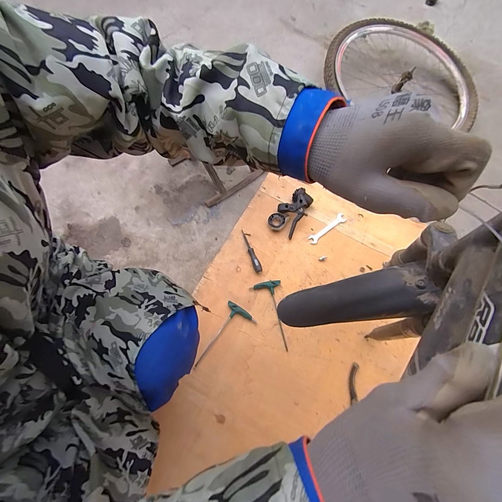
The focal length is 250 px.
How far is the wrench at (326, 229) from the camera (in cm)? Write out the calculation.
Opposite edges: (309, 242), (344, 215)
Real size across the view ≈ 13.7 cm
Size in the image = √((344 − 309)² + (242 − 215)²) = 44 px
Depth = focal length × real size / size in the image = 250 × 13.7 / 44 = 77.8 cm
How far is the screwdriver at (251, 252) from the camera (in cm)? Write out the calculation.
Opposite edges: (241, 229), (260, 273)
Real size across the view ≈ 14.0 cm
Size in the image = √((260 − 241)² + (273 − 229)²) = 48 px
Depth = focal length × real size / size in the image = 250 × 14.0 / 48 = 72.9 cm
